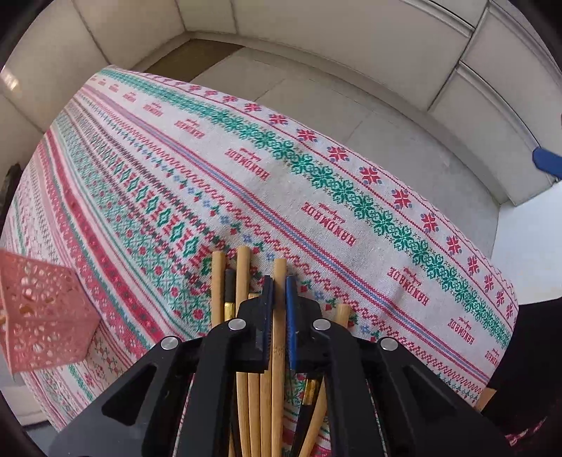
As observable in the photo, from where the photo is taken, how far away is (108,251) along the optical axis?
14.4cm

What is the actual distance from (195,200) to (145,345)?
0.392 ft

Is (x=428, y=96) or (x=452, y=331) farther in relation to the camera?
(x=428, y=96)

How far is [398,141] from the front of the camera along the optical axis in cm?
52.7

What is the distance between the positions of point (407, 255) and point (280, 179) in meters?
0.106

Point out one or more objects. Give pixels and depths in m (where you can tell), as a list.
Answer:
- tabletop (316,183): 0.149 m
- single bamboo chopstick (280,270): 0.128 m
- pink perforated holder (42,312)

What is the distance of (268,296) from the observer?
0.103 metres

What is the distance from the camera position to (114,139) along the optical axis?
17.5 centimetres

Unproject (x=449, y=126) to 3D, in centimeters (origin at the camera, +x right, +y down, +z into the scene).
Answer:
(47.5, -29.4, 41.8)

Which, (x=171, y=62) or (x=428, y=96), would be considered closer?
(x=428, y=96)

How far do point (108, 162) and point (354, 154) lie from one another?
239mm

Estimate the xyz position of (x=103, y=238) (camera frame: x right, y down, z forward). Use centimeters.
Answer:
(-16.0, 0.7, 14.7)

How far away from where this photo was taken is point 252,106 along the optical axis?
6.77 inches

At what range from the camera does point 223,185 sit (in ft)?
0.495

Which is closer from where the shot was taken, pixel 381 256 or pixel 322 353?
pixel 322 353

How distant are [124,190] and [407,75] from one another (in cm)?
64.8

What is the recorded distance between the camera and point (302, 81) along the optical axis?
591 mm

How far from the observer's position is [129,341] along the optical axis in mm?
125
